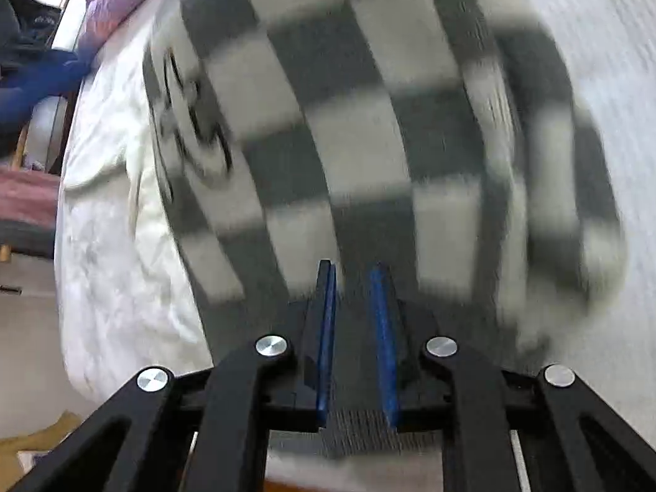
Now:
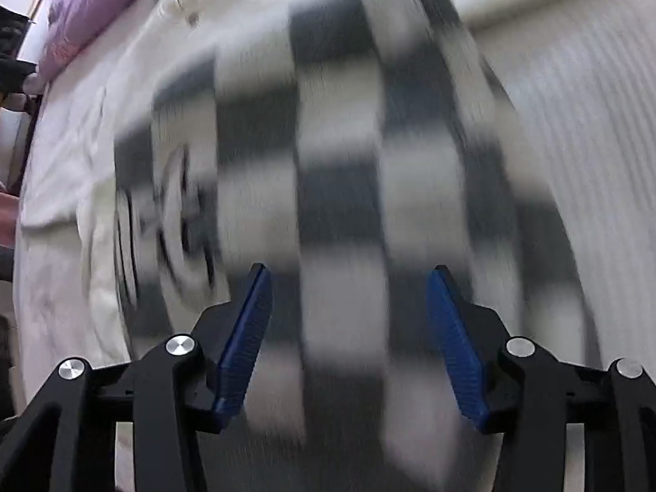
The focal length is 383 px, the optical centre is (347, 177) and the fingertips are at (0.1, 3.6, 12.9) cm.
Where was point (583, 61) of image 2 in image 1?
out of view
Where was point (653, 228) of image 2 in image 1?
out of view
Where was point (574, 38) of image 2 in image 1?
out of view
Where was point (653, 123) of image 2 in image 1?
out of view
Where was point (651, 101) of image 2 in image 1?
out of view
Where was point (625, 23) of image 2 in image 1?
out of view
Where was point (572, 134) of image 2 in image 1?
[578, 10]
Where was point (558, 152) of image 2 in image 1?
[567, 25]
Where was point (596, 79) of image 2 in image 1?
out of view
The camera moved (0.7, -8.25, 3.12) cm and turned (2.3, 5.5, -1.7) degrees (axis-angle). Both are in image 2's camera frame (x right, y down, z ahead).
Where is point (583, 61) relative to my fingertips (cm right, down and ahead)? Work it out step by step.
In image 1: out of view, so can't triangulate
Depth ≈ 22.2 cm
Right of the camera ≈ 16.6 cm
Down from the camera ≈ -8.1 cm
Offset = (right, down, depth) - fingertips = (16.6, -8.1, 22.2) - (0.1, 3.6, 12.9) = (16.5, -11.7, 9.3) cm
Would closing now pinch that exact spot? no
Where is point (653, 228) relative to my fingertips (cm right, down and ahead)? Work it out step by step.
In image 1: out of view, so can't triangulate
Depth ≈ 17.6 cm
Right of the camera ≈ 18.7 cm
Down from the camera ≈ 3.1 cm
Offset = (right, down, depth) - fingertips = (18.7, 3.1, 17.6) - (0.1, 3.6, 12.9) = (18.6, -0.5, 4.7) cm
Would closing now pinch that exact spot? no
